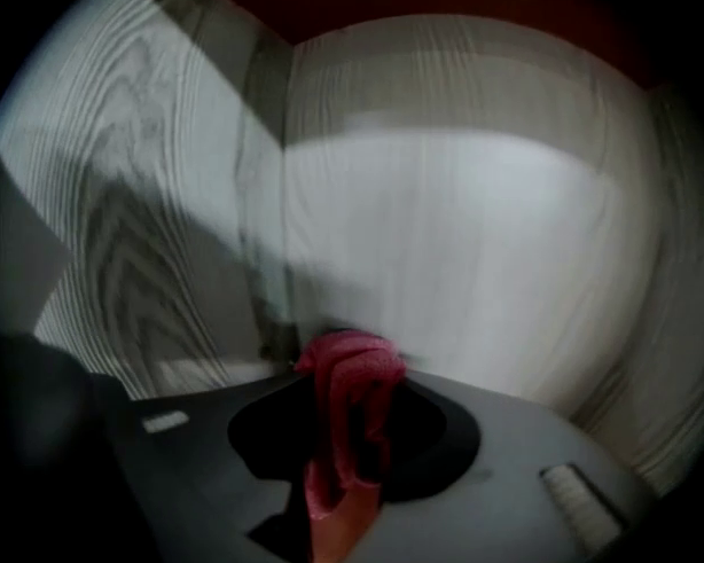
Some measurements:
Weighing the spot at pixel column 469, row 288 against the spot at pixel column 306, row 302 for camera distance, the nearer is the spot at pixel column 469, row 288.
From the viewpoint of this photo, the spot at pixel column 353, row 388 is 3.1 in away.
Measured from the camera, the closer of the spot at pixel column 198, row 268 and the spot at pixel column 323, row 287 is the spot at pixel column 198, row 268.
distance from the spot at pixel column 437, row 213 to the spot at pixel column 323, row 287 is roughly 2.9 in
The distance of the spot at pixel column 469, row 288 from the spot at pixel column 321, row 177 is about 3.7 in.
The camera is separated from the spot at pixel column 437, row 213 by 2.7 in.
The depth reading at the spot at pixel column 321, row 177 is 3.4 in.
